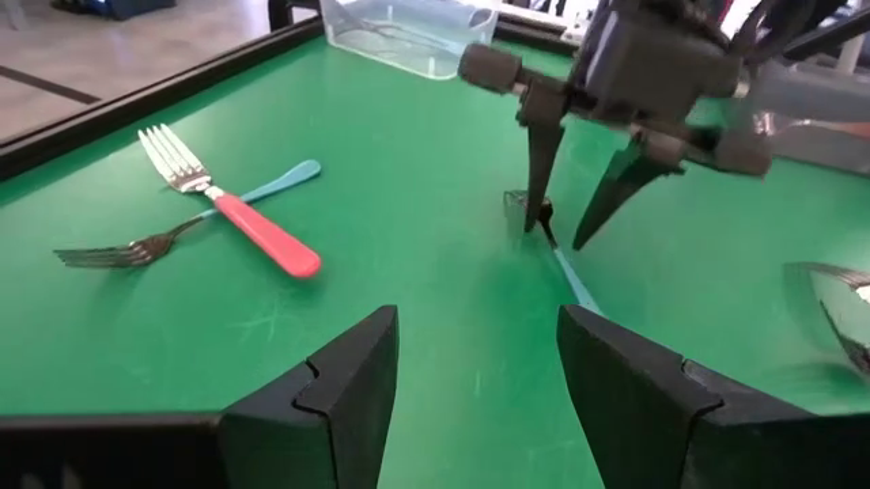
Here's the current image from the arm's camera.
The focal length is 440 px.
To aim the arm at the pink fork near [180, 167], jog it twenty centimetres left and zero centimetres up.
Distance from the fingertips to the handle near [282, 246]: nineteen centimetres.
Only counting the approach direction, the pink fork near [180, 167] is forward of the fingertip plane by twenty-three centimetres.
